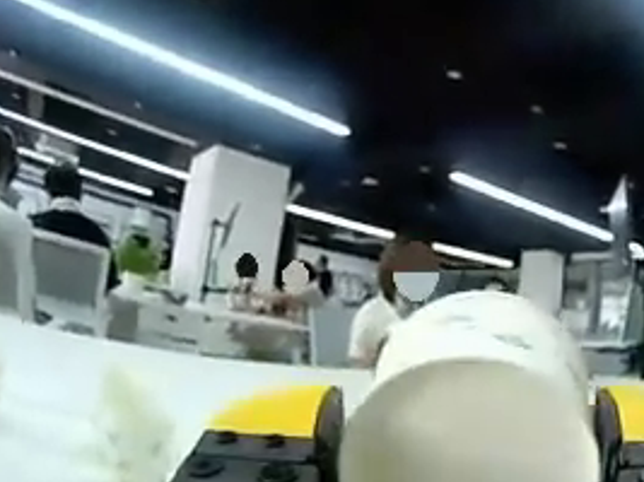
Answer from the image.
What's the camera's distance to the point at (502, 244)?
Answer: It's about 5207mm away.
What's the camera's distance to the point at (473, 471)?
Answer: It's about 84mm away.
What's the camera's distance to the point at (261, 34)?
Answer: It's about 3315mm away.
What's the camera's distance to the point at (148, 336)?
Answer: It's about 2601mm away.
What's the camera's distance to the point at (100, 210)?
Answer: It's about 5954mm away.
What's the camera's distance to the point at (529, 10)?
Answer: It's about 2446mm away.
